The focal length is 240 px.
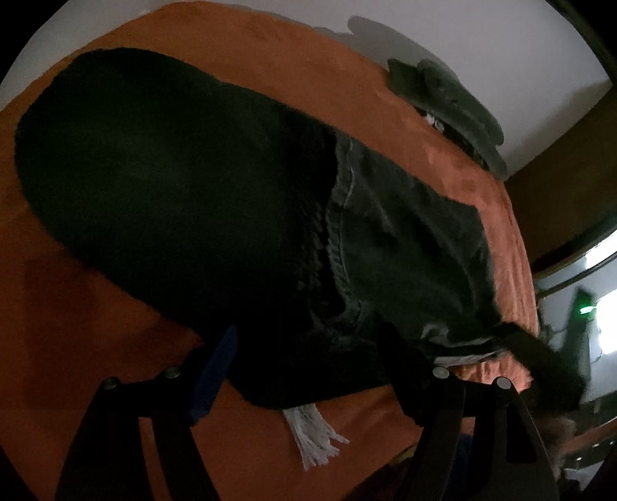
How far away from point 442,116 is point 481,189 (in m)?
0.216

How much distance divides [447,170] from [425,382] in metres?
0.459

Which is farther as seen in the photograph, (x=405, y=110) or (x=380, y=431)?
(x=405, y=110)

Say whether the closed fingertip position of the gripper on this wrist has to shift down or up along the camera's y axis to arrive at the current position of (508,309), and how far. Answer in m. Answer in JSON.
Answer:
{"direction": "down", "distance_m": 0.060}

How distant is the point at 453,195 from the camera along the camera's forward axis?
1.189 ft

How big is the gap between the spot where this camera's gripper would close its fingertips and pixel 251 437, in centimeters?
10.3

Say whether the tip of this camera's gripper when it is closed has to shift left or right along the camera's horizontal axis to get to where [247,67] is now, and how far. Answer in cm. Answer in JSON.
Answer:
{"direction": "left", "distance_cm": 9.4}

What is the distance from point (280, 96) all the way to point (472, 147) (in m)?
0.594

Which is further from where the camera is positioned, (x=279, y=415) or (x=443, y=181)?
(x=443, y=181)

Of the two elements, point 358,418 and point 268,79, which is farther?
point 268,79

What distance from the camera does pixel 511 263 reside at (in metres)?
0.410

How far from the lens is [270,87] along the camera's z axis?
262 millimetres

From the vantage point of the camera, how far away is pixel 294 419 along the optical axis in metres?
0.151

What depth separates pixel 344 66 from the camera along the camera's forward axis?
400 mm

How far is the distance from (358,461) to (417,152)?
0.454 m

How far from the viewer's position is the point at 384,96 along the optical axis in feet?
1.335

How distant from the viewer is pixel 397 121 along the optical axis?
37.5cm

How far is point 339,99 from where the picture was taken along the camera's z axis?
1.043ft

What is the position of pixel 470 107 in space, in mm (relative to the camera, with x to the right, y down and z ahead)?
(454, -434, 438)

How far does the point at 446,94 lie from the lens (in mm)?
417

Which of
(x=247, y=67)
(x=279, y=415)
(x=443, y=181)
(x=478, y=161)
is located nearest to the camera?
(x=279, y=415)

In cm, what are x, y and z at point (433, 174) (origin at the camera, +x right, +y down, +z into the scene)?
(21.9, -15.5, 35.3)

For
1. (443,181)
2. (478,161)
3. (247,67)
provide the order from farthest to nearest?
1. (478,161)
2. (443,181)
3. (247,67)

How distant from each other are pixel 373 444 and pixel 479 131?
769 millimetres

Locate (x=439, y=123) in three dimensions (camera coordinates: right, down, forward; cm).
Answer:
(35.3, -37.2, 48.4)

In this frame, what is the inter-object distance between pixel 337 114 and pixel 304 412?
36.3 cm

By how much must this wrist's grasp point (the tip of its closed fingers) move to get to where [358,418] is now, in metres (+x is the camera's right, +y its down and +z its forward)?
(0.044, 0.101, 0.040)
